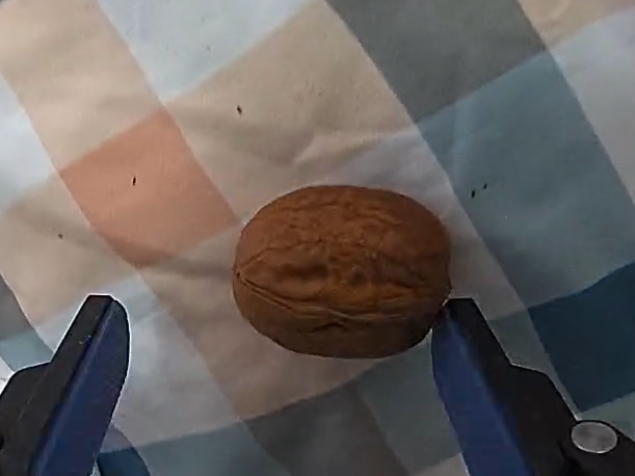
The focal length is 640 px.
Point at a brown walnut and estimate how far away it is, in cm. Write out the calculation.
Pixel: (343, 271)
Opposite edges: (232, 272), (451, 272)
Size in the image = 451 − 232 = 219 px
Real size ≈ 4.4 cm
Distance from the camera = focal length × real size / size in the image = 640 × 4.4 / 219 = 12.9 cm
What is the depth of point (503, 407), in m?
0.085
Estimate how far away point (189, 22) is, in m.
0.151
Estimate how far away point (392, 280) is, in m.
0.119
